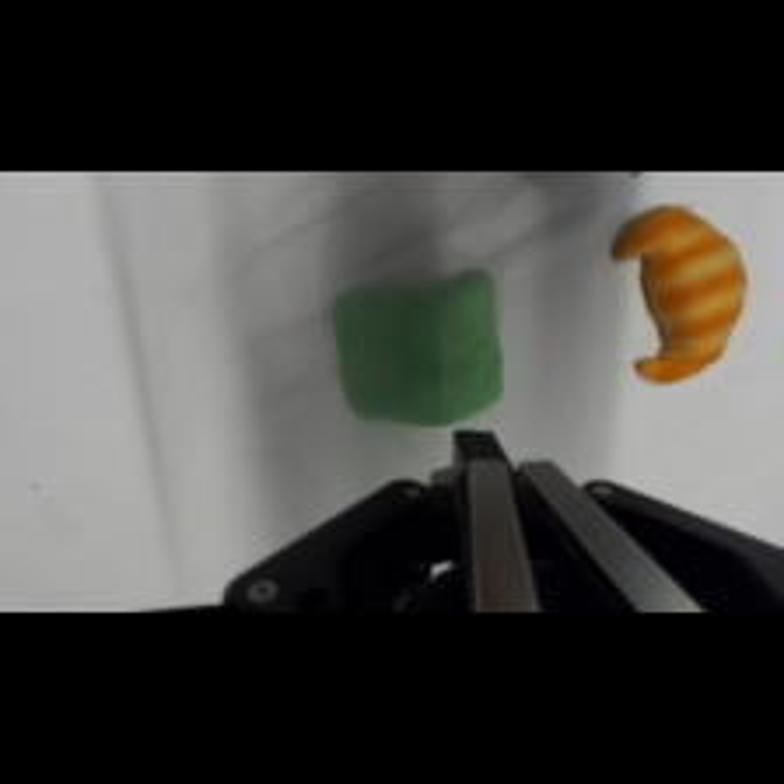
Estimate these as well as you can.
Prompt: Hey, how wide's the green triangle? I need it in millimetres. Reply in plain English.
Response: Around 99 mm across.

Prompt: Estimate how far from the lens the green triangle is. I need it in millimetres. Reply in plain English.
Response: Maybe 234 mm.

